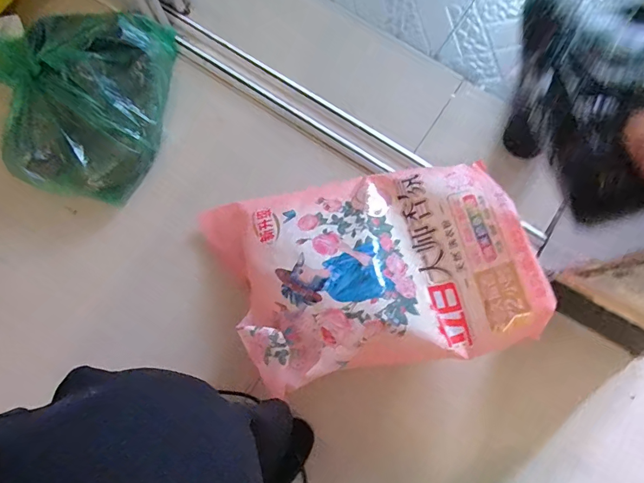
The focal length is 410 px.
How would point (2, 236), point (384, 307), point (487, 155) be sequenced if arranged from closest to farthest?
point (384, 307) < point (487, 155) < point (2, 236)

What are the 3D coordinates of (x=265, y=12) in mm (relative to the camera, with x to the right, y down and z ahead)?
(-104, -425, 758)

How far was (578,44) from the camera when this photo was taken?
0.850ft

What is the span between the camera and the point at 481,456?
0.554 m

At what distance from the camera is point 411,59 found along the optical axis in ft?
2.339

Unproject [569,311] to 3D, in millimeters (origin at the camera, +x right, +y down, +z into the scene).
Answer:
(463, 130, 765)

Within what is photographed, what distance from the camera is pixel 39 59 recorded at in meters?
0.555

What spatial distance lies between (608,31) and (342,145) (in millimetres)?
534

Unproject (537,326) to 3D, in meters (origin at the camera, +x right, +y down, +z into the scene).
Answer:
(0.240, 0.095, 0.456)

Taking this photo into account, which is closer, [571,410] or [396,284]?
[396,284]

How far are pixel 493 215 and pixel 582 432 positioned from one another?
32.5 cm

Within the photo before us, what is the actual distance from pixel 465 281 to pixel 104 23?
0.600 m

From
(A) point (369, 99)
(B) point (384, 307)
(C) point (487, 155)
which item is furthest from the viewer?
(A) point (369, 99)

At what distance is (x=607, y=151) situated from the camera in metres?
0.218

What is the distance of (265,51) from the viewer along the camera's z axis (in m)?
0.808

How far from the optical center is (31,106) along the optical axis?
563 millimetres

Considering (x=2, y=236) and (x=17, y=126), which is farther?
(x=2, y=236)

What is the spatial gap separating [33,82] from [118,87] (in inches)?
4.32

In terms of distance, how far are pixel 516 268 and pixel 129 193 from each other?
55.3 cm

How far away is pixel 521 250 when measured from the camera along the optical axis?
462 mm

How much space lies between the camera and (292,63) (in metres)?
0.815

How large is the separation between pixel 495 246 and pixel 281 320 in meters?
0.284

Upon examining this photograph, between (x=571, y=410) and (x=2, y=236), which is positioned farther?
(x=2, y=236)
